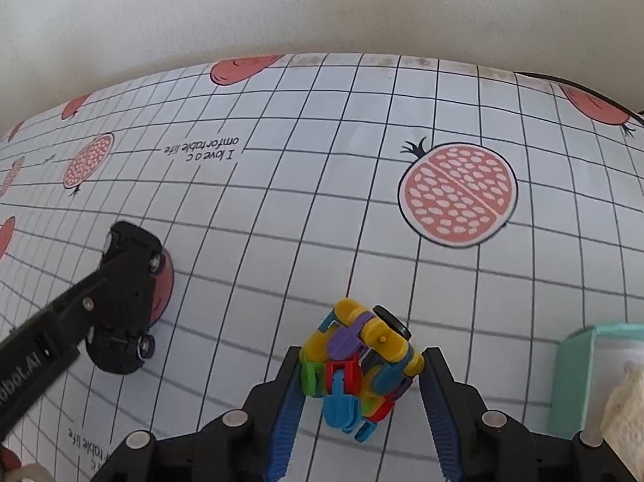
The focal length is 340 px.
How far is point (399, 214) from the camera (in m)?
0.168
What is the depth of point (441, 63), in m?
0.212
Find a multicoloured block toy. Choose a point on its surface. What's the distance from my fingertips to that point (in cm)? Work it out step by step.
Where the fingertips would meet: at (363, 360), depth: about 12.9 cm
Multicoloured block toy: at (361, 361), depth: about 10.2 cm
Forward = object depth - fingertip depth = 10.2 - 12.9 = -2.7 cm
Right of the fingertips: about -0.1 cm
Down from the fingertips: about -0.7 cm
Distance = sqrt(forward^2 + right^2 + down^2) = sqrt((-2.7)^2 + (-0.1)^2 + (-0.7)^2) = 2.8 cm
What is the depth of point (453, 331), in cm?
14.4
